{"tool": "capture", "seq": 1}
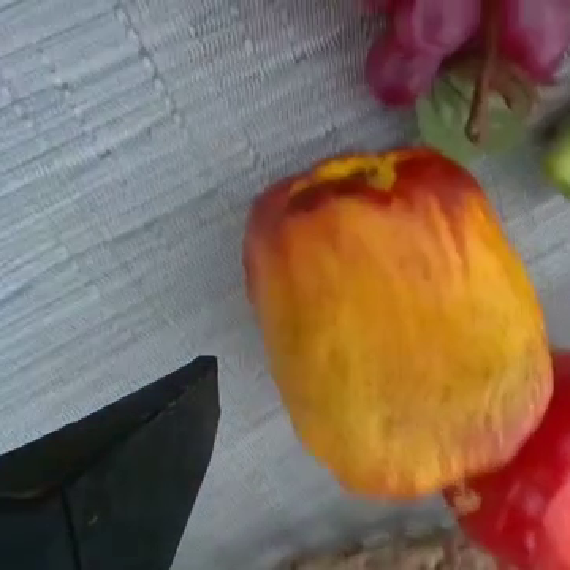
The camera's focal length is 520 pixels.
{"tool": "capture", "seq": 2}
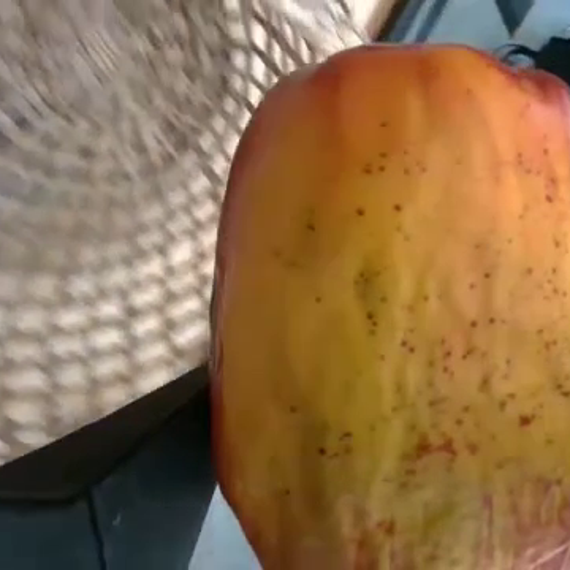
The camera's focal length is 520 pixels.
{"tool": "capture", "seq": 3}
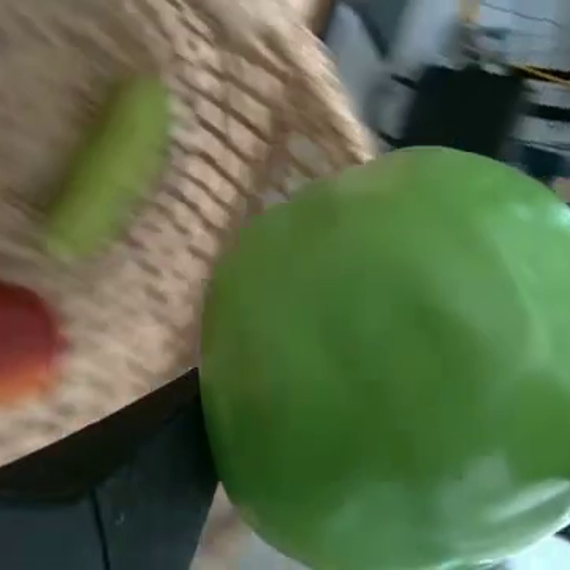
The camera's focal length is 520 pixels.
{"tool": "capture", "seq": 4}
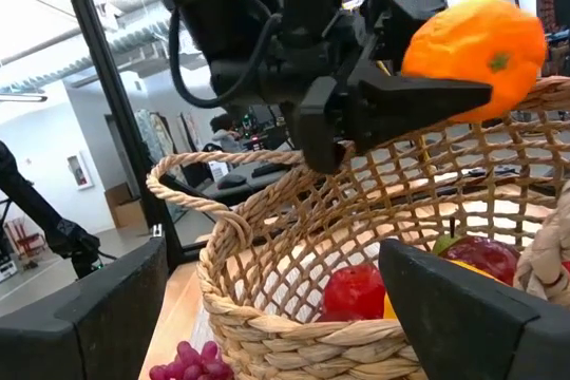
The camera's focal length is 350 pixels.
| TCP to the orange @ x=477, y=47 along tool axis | 4.9 inches |
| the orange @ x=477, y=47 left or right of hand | right |
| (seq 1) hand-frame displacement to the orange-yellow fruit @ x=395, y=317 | 0.2 inches to the left, 0.5 inches up and 0.0 inches forward |
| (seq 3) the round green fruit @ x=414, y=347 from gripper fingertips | 1.3 inches |
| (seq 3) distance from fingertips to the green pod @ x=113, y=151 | 10.7 inches |
